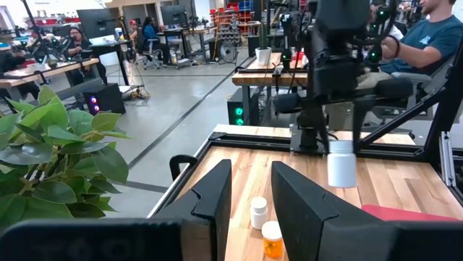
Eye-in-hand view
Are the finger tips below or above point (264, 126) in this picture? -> below
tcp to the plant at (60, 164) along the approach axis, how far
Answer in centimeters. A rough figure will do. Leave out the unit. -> 8
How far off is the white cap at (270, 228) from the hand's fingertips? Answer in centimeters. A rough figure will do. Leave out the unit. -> 42
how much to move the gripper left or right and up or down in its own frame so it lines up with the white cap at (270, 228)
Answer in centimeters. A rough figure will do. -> right: 7 / down: 29
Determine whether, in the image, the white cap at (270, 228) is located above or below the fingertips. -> below
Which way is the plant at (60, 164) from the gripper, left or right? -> left
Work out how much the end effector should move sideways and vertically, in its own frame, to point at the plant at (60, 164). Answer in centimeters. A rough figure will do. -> left: 16 / down: 4
